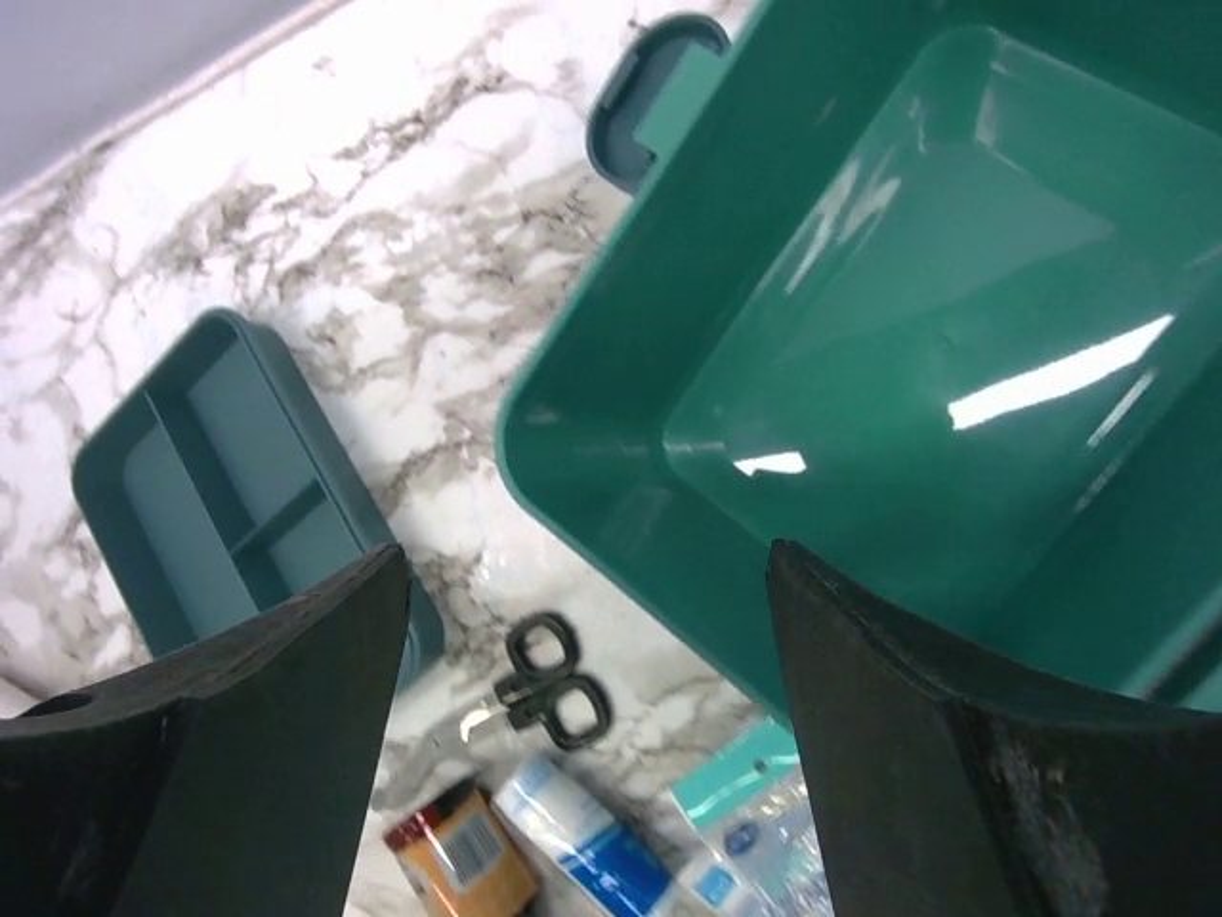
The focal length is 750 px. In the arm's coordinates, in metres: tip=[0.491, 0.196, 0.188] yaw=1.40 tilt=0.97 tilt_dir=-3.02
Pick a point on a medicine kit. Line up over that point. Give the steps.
Medicine kit: pixel (898, 325)
Where the gripper would land: (763, 523)
Error right in the picture ≈ 0.053 m
Error up in the picture ≈ 0.075 m
Picture right, in the arm's axes = (cos(yaw), sin(yaw)) = (cos(1.40), sin(1.40)) = (0.170, 0.985)
Picture up, in the arm's axes = (-sin(yaw), cos(yaw)) = (-0.985, 0.170)
Move = error right × picture right + error up × picture up = 0.053 × (0.170, 0.985) + 0.075 × (-0.985, 0.170) = (-0.065, 0.065) m
Goal = tip + move = (0.491, 0.196) + (-0.065, 0.065) = (0.426, 0.261) m
Distance to move = √((-0.065)² + 0.065²) = 0.092 m
Lined up to begin with (within 0.02 m)? 0.092 ≥ 0.02, so no
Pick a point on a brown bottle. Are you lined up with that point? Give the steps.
Brown bottle: pixel (461, 862)
Where the gripper would land: (763, 523)
Error right in the picture ≈ -0.123 m
Error up in the picture ≈ -0.142 m
Picture right, in the arm's axes = (cos(yaw), sin(yaw)) = (cos(1.40), sin(1.40)) = (0.170, 0.985)
Picture up, in the arm's axes = (-sin(yaw), cos(yaw)) = (-0.985, 0.170)
Move = error right × picture right + error up × picture up = -0.123 × (0.170, 0.985) + (-0.142) × (-0.985, 0.170) = (0.119, -0.145) m
Goal = tip + move = (0.491, 0.196) + (0.119, -0.145) = (0.610, 0.051) m
Distance to move = √(0.119² + (-0.145)²) = 0.188 m
Lined up (within 0.02 m)? 0.188 ≥ 0.02, so no
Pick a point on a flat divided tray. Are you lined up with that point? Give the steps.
Flat divided tray: pixel (212, 480)
Where the gripper would land: (763, 523)
Error right in the picture ≈ -0.289 m
Error up in the picture ≈ 0.021 m
Picture right, in the arm's axes = (cos(yaw), sin(yaw)) = (cos(1.40), sin(1.40)) = (0.170, 0.985)
Picture up, in the arm's axes = (-sin(yaw), cos(yaw)) = (-0.985, 0.170)
Move = error right × picture right + error up × picture up = -0.289 × (0.170, 0.985) + 0.021 × (-0.985, 0.170) = (-0.070, -0.281) m
Goal = tip + move = (0.491, 0.196) + (-0.070, -0.281) = (0.421, -0.085) m
Distance to move = √((-0.070)² + (-0.281)²) = 0.290 m
Lined up (within 0.02 m)? 0.290 ≥ 0.02, so no
